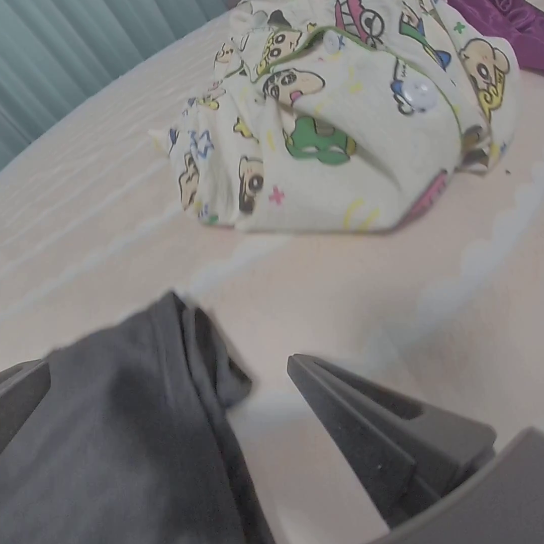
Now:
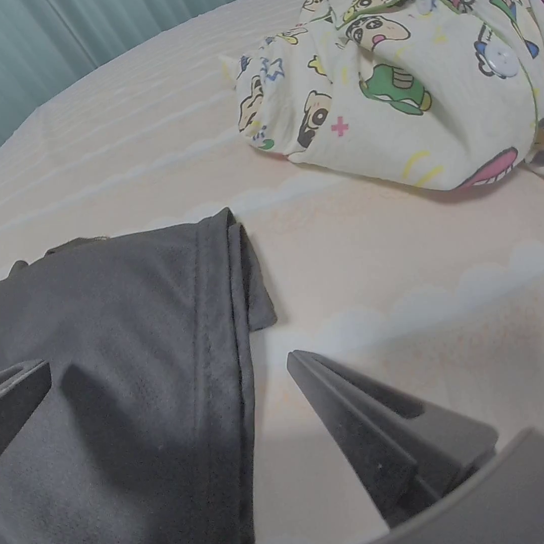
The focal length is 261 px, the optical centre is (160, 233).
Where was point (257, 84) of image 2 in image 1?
[190, 161]
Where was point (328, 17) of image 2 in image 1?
[242, 70]
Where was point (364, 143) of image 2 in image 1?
[301, 205]
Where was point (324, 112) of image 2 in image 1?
[258, 179]
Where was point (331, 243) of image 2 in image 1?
[292, 302]
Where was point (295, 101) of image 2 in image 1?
[229, 169]
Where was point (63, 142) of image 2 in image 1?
[12, 230]
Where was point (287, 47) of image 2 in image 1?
[210, 114]
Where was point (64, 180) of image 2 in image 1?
[22, 275]
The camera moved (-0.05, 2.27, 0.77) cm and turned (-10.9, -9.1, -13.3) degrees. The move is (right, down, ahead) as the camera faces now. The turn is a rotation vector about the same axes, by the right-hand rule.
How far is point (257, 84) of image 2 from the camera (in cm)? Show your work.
Same point in image 1: (190, 161)
Lens distortion: too large to triangulate
Depth by eye ≈ 14.4 cm
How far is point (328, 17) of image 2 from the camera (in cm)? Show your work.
Same point in image 1: (242, 70)
Lens distortion: too large to triangulate
Depth by eye ≈ 16.1 cm
